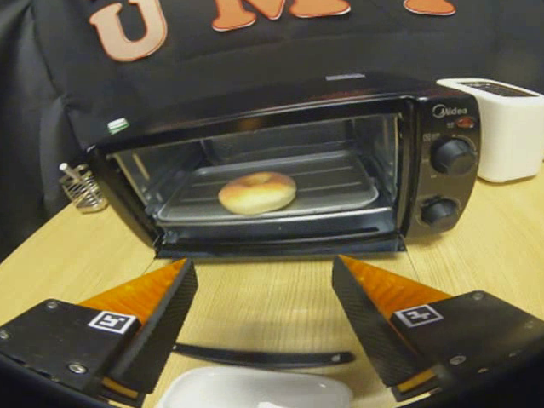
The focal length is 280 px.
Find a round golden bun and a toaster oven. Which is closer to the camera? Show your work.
Round golden bun: pixel (257, 192), depth: about 26.5 cm
Toaster oven: pixel (296, 169), depth: about 36.0 cm
Compare the depths: 26.5 < 36.0
Answer: round golden bun
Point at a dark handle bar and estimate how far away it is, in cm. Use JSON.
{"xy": [263, 358], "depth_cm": 18.1}
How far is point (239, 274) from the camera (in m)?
0.29
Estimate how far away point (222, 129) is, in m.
0.23
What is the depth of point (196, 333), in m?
0.22
